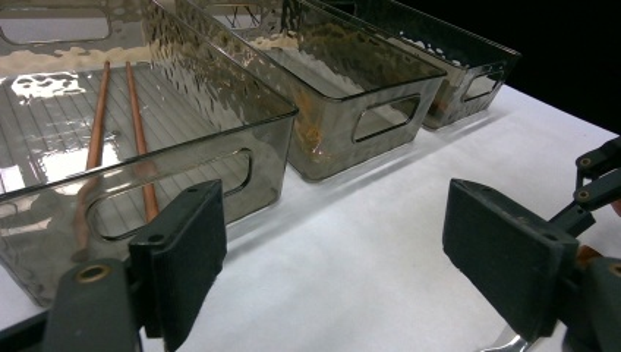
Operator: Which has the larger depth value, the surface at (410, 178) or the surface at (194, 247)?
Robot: The surface at (410, 178).
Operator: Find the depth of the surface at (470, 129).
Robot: 38.5cm.
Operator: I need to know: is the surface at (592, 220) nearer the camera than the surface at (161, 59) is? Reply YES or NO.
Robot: YES.
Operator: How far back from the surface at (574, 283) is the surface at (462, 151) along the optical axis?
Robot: 27.7cm.
